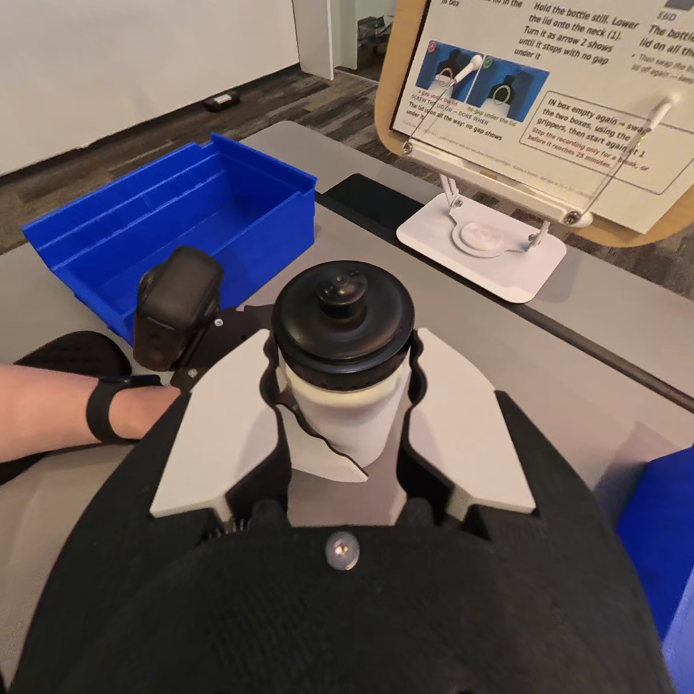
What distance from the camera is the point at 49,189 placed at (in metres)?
1.835

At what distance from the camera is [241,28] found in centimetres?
231.2

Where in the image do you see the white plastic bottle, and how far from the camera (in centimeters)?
(343,416), 14.9 centimeters

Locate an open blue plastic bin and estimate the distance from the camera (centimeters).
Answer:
(176,210), 44.8 centimeters

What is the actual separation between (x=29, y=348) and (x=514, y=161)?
0.609 meters

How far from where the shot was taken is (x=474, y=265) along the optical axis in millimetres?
430

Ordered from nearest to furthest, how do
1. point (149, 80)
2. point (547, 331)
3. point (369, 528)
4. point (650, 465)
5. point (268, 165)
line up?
point (369, 528) < point (650, 465) < point (547, 331) < point (268, 165) < point (149, 80)

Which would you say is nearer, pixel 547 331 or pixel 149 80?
pixel 547 331

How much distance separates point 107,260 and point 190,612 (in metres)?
0.510

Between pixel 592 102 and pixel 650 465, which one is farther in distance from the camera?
pixel 650 465

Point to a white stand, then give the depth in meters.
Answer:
[484,244], 0.442 meters

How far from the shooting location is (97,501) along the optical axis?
0.061 metres

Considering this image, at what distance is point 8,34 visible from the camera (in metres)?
1.578

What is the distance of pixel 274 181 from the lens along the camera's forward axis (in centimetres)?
42.5

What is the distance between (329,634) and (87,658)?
0.107 feet

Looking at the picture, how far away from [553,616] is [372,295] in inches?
4.26

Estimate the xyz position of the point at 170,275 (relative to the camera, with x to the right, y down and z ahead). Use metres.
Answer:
(-0.079, -0.032, 0.131)

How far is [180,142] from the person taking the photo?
213.4 centimetres

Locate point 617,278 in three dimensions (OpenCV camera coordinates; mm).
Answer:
(390, -99, 420)

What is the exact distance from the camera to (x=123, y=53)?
1.924 metres
